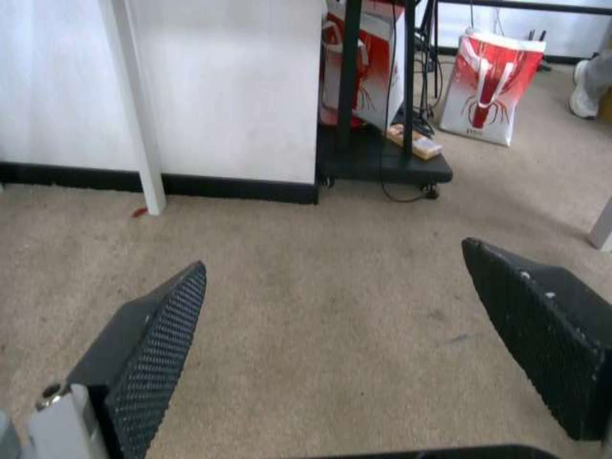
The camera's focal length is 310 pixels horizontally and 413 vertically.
The surface at (236, 116) has a depth from the camera of 31 in.
The surface at (361, 321) has a depth from the camera of 25 in.
The surface at (433, 45) has a depth from the camera of 66 in.
